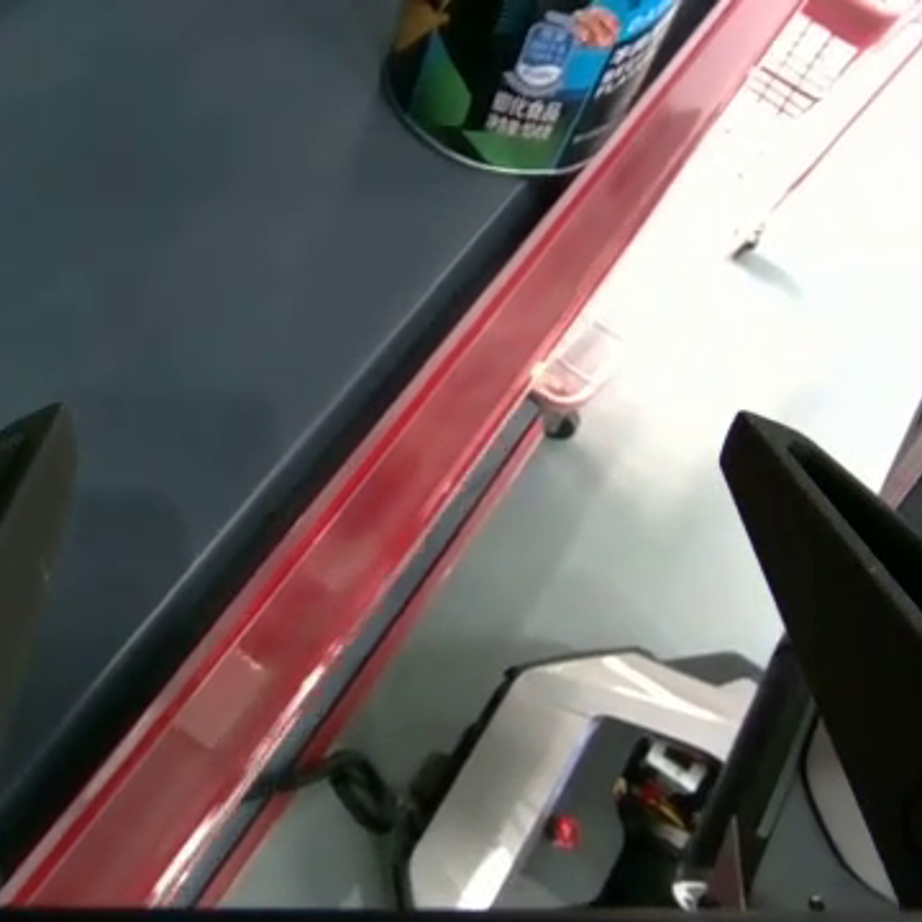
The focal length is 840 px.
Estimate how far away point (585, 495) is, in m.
1.33
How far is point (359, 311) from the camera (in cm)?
20.4
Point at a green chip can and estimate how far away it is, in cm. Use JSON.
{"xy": [516, 72], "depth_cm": 19.5}
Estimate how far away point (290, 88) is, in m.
0.23
